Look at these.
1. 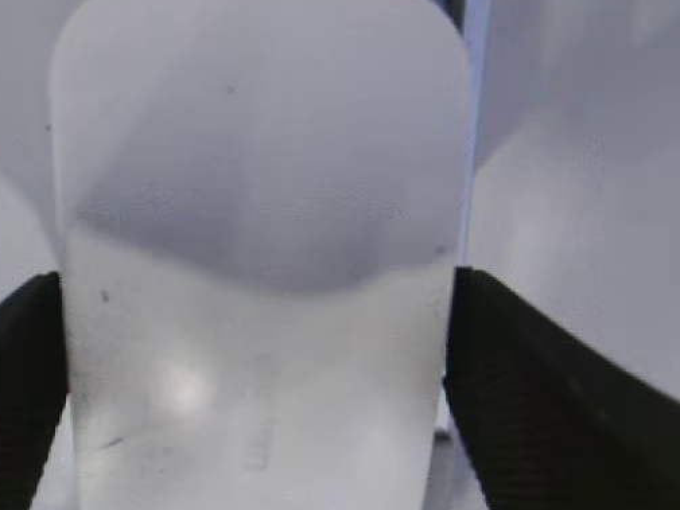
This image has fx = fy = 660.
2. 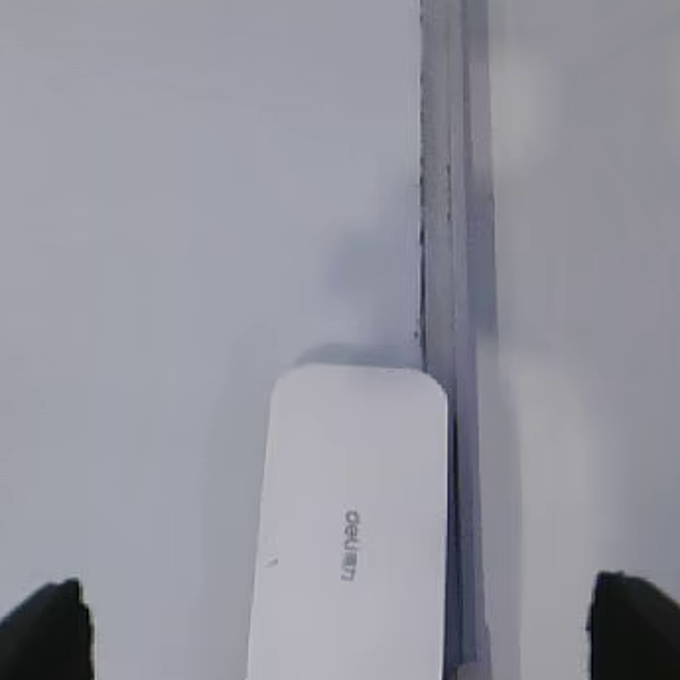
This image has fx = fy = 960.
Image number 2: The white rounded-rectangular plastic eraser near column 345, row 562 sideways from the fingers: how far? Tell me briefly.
Looks like 0.6 centimeters to the right.
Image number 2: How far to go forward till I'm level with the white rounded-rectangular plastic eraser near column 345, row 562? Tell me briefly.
16.5 centimeters in the pointing direction.
